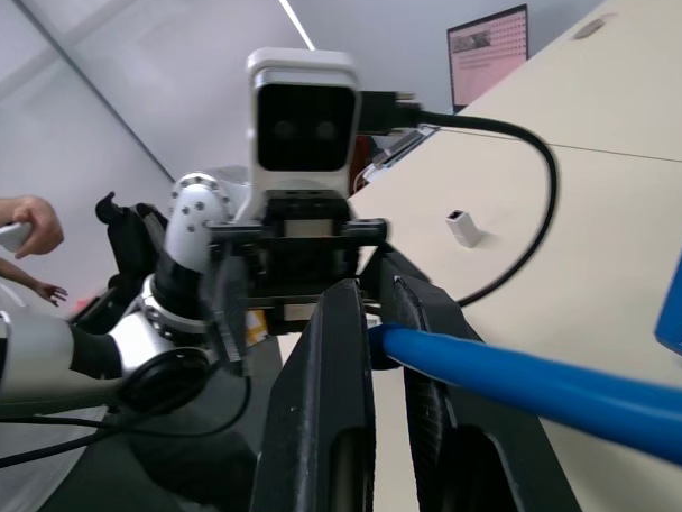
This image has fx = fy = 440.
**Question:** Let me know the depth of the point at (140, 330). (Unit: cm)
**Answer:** 33.7

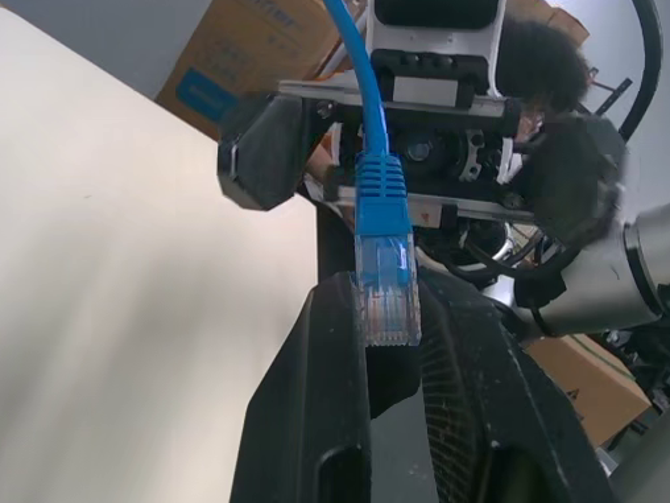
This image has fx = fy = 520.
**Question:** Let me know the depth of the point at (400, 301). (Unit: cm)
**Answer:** 9.4

